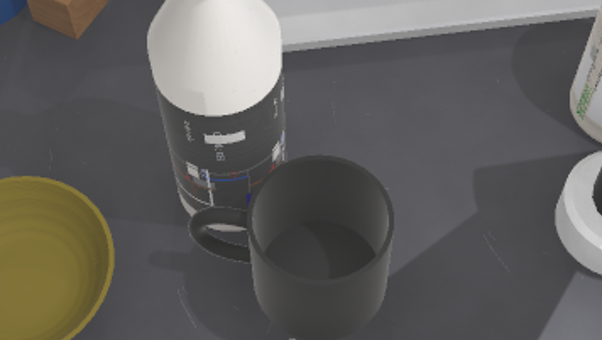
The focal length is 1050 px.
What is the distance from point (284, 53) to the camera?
0.719 meters

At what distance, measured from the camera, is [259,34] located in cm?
51.9

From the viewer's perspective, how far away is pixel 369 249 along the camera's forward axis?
63.8cm

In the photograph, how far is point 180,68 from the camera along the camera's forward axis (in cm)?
51.8

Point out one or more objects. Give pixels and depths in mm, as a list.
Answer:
- mug (311,241): 641 mm
- bowl (10,271): 632 mm

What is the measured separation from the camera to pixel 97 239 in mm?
623

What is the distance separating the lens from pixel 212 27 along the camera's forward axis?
0.502m

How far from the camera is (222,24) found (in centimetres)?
50.2

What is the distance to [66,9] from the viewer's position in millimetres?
699
